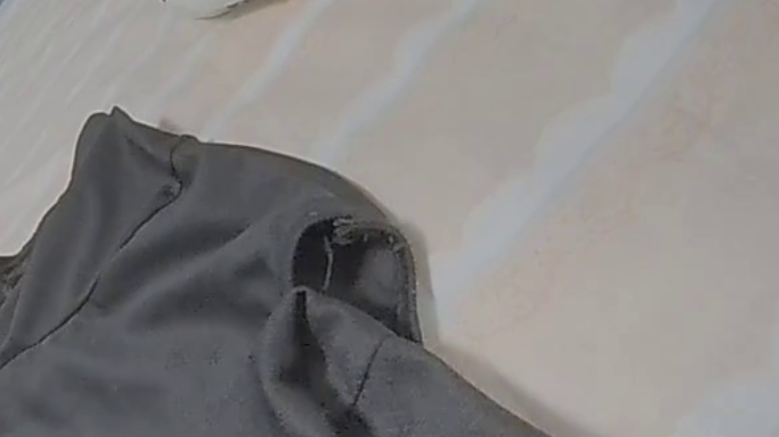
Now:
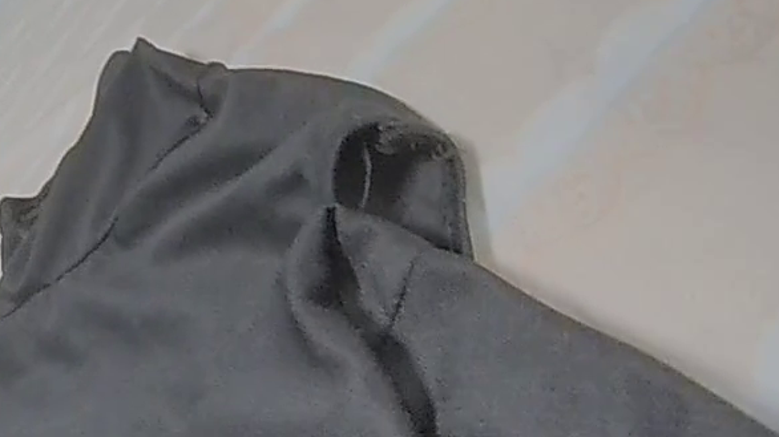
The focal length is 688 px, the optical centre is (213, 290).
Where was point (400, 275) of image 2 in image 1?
[364, 358]
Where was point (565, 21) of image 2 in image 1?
[511, 115]
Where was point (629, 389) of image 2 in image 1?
out of view
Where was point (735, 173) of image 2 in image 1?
[658, 272]
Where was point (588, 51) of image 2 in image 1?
[530, 145]
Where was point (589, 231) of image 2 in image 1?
[525, 323]
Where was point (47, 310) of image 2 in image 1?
[30, 370]
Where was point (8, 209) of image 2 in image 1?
out of view
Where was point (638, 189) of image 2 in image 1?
[571, 284]
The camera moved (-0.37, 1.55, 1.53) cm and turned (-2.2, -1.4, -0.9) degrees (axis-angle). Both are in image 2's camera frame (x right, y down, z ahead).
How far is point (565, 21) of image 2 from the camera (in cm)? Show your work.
Same point in image 1: (511, 115)
Lens distortion: too large to triangulate
Depth: about 16.1 cm
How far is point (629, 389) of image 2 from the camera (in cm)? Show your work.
Same point in image 1: out of view, so can't triangulate
Depth: about 10.5 cm
